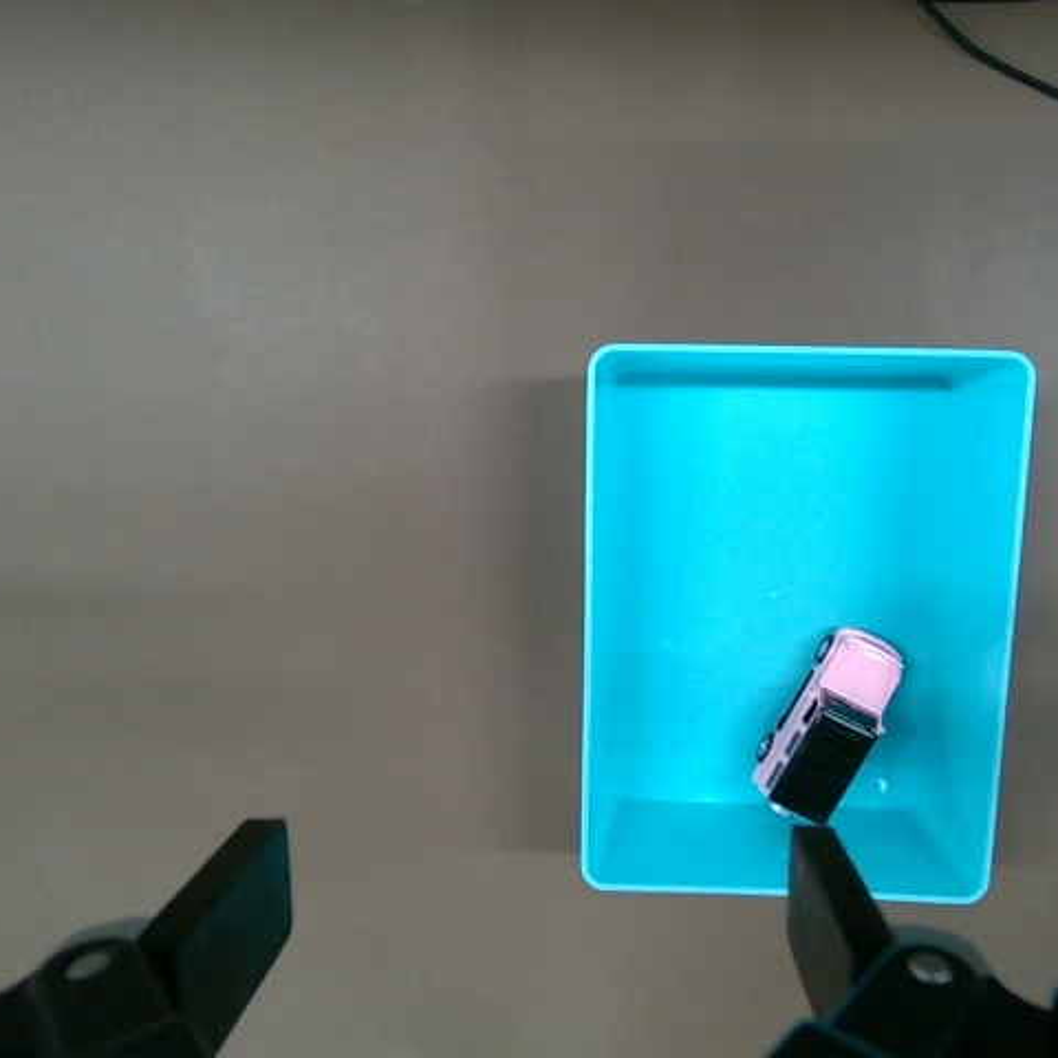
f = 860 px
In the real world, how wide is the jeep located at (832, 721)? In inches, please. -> 2.3 inches or so.
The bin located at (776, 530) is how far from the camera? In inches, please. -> 22.5 inches from the camera.
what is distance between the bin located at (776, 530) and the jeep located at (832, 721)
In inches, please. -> That's roughly 5.1 inches.
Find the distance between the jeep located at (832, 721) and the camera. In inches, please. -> Approximately 20.7 inches.
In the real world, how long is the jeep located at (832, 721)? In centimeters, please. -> 12.8 centimeters or so.
